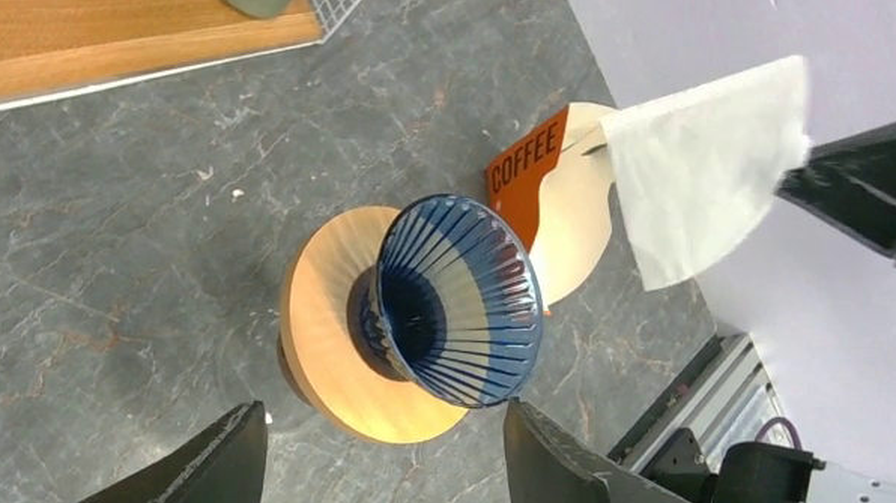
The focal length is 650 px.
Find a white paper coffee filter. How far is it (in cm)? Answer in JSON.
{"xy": [707, 143], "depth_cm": 37.4}
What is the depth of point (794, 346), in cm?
79.0
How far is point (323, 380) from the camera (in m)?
0.294
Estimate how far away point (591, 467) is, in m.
0.102
